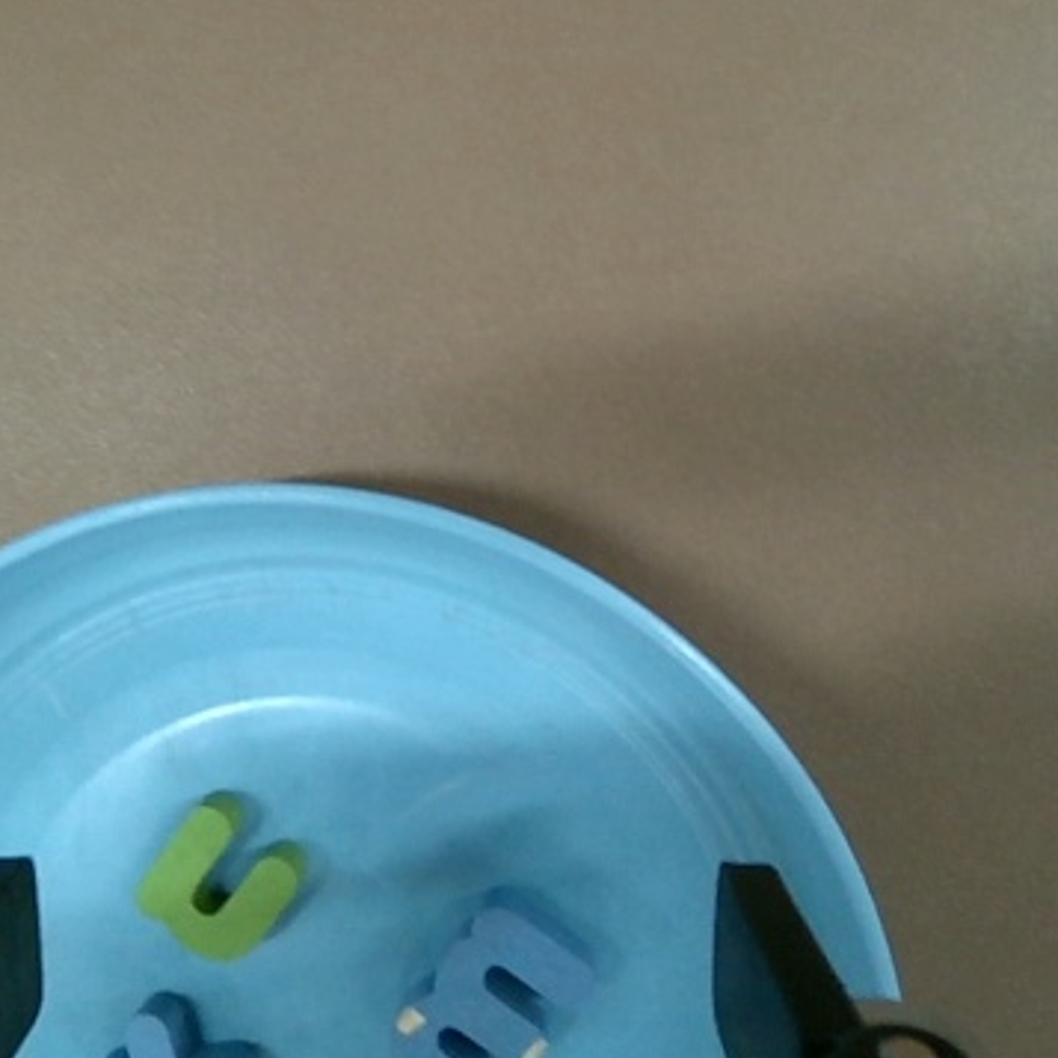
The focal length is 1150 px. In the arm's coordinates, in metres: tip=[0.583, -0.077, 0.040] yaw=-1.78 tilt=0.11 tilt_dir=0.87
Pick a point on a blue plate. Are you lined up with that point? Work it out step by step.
Blue plate: at (434, 703)
Spot straight below the gripper: (413, 834)
Error right in the picture: about 0.004 m
Error up in the picture: about 0.023 m
Picture right, in the arm's axes = (cos(yaw), sin(yaw)) = (cos(-1.78), sin(-1.78)) = (-0.208, -0.978)
Picture up, in the arm's axes = (-sin(yaw), cos(yaw)) = (0.978, -0.208)
Move = error right * picture right + error up * picture up = 0.004 * (-0.208, -0.978) + 0.023 * (0.978, -0.208) = (0.022, -0.009) m
Goal = tip + move = (0.583, -0.077) + (0.022, -0.009) = (0.605, -0.086) m
Distance to move = sqrt(0.022^2 + (-0.009)^2) = 0.024 m
Lined up (within 0.02 m)? 0.024 >= 0.02, so no
